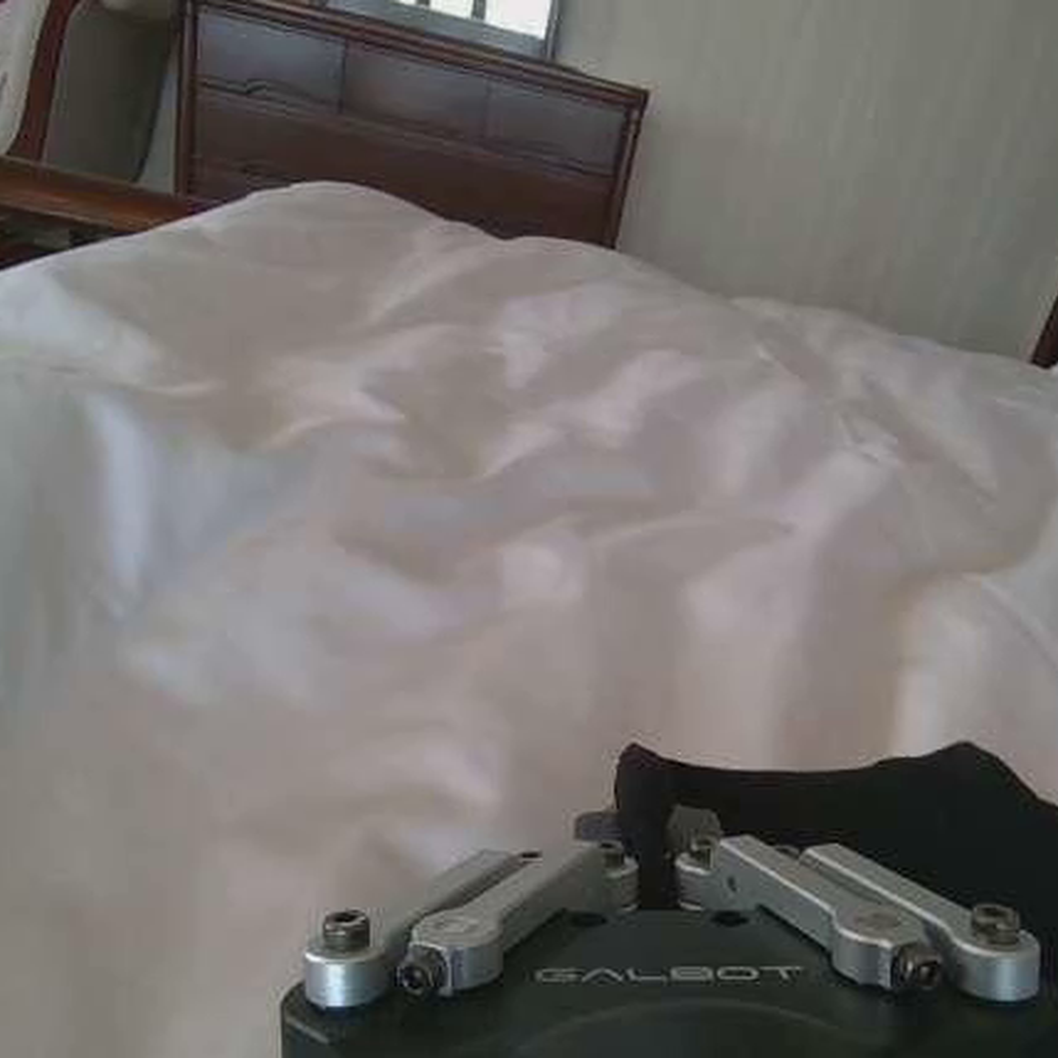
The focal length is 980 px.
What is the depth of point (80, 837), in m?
0.21
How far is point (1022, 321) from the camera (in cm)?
329.3
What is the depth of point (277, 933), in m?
0.19
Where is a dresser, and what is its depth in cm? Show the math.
Position in the image: (514, 146)
Edge pixels: (180, 92), (635, 147)
Size in the image = √((635 - 180)² + (147 - 92)²) = 458 px
Real size ≈ 112.9 cm
Distance = focal length × real size / size in the image = 980 × 112.9 / 458 = 241.6 cm
